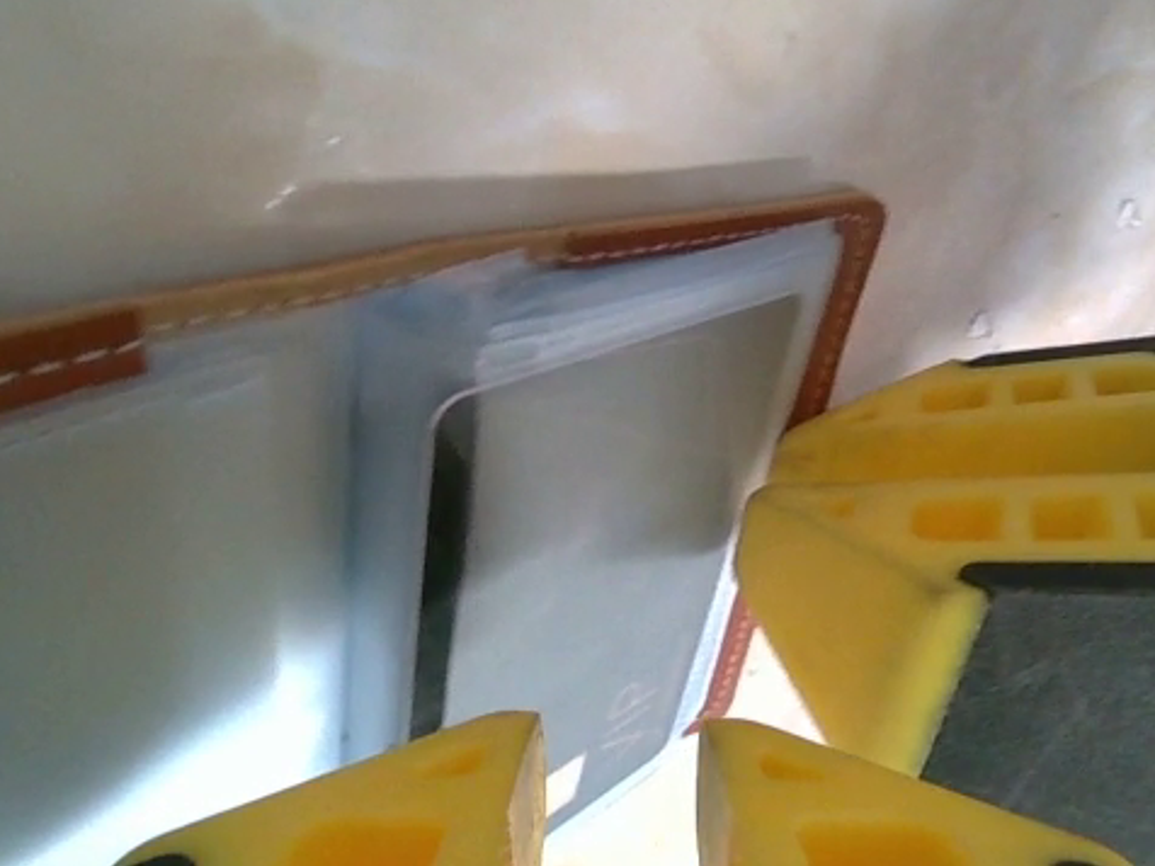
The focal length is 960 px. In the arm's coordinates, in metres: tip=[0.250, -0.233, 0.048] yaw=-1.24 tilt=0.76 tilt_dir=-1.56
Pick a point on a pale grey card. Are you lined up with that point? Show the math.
Pale grey card: pixel (610, 505)
Where the gripper would land if lowered vertically: (483, 618)
Gap right in the image ~ 0.019 m
Gap up in the image ~ 0.006 m
Image right, in the arm's axes = (cos(yaw), sin(yaw)) = (cos(-1.24), sin(-1.24)) = (0.325, -0.946)
Image up, in the arm's axes = (-sin(yaw), cos(yaw)) = (0.946, 0.325)
Move = gap right * image right + gap up * image up = 0.019 * (0.325, -0.946) + 0.006 * (0.946, 0.325) = (0.012, -0.016) m
Target = tip + move = (0.250, -0.233) + (0.012, -0.016) = (0.262, -0.249) m
Distance to move = sqrt(0.012**2 + (-0.016)**2) = 0.02000 m
Lined up (within 0.02 m)? 0.02000 >= 0.02, so no
